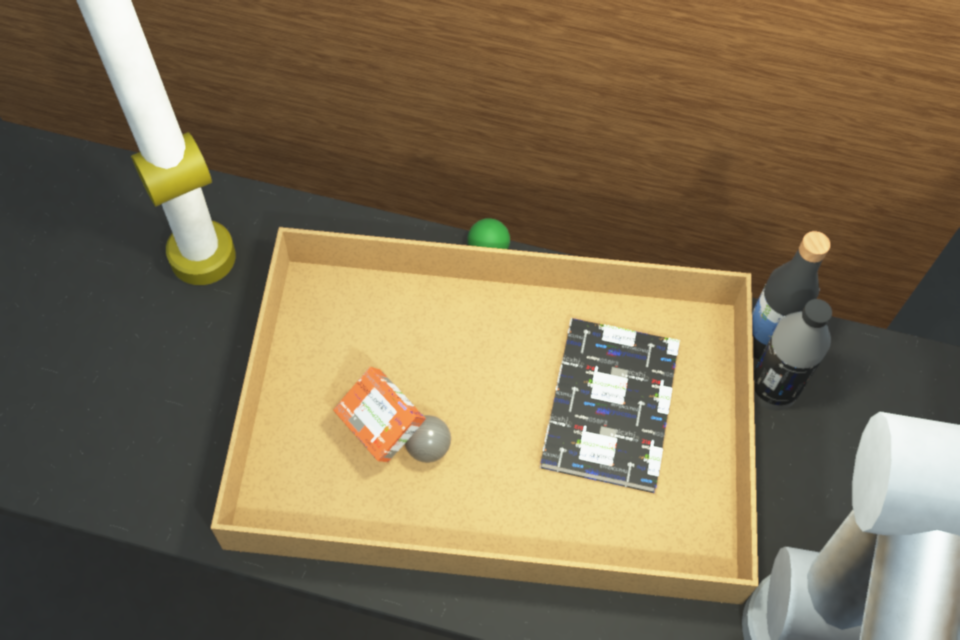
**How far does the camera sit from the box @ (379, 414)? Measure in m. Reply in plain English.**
The box @ (379, 414) has a depth from the camera of 1.30 m.

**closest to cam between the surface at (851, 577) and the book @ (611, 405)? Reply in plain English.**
Of the surface at (851, 577) and the book @ (611, 405), the shallower in depth is the surface at (851, 577).

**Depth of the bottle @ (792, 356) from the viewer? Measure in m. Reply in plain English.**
The camera depth at the bottle @ (792, 356) is 1.28 m.

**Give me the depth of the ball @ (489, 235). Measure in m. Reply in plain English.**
From where the picture was taken, the ball @ (489, 235) is about 1.45 m away.

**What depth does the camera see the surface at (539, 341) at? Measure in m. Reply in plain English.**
The z-distance from the camera to the surface at (539, 341) is 1.43 m.

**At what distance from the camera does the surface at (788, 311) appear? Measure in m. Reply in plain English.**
Along the camera's viewing axis, the surface at (788, 311) is 1.32 m out.

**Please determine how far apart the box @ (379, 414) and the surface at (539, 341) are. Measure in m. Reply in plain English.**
The actual distance between the box @ (379, 414) and the surface at (539, 341) is close to 0.25 m.

